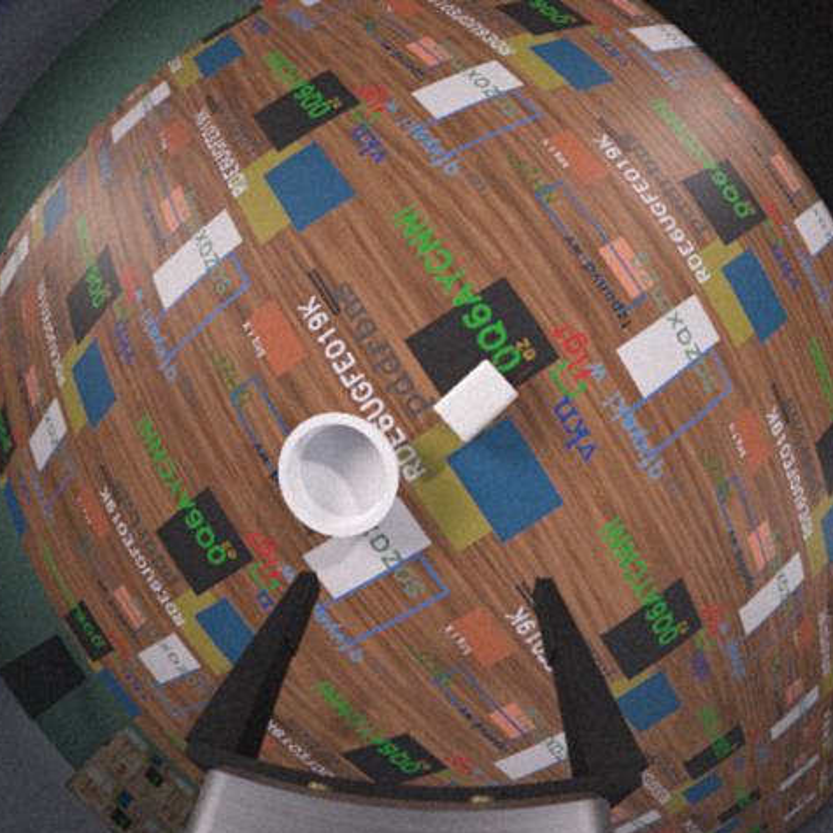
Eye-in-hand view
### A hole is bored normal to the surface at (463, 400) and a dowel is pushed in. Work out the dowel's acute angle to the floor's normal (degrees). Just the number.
1

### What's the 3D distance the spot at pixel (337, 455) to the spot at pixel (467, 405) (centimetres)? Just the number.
7.5

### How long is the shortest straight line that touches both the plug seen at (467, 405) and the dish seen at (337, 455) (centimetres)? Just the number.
2.8

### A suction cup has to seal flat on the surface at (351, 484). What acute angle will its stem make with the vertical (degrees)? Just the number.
0

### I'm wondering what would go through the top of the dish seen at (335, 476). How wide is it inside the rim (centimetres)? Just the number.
5.3

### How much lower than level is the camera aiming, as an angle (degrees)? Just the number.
84

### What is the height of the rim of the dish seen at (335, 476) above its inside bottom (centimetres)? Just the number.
1.5

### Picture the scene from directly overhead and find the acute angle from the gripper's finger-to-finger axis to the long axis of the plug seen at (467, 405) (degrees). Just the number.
43

